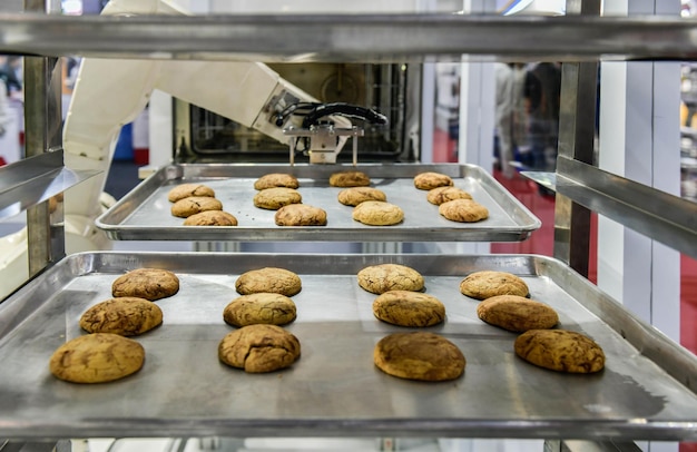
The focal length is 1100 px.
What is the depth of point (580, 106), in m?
1.18
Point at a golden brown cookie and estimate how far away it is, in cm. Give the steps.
Location: (97, 359)
Edge pixels: (49, 364), (144, 353)
Size in pixels = √((144 - 49)² + (364 - 353)²) = 96 px
Actual size ≈ 8.7 cm
Distance = focal length × actual size / size in pixels = 1100 × 8.7 / 96 = 99.7 cm
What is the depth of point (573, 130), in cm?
118.2
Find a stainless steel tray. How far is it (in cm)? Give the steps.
Location: (320, 194)
Edge pixels: (99, 217), (540, 224)
Size in pixels = √((540 - 99)² + (224 - 217)²) = 441 px
Actual size ≈ 56.1 cm
Distance = focal length × actual size / size in pixels = 1100 × 56.1 / 441 = 139.9 cm
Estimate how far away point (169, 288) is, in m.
1.18
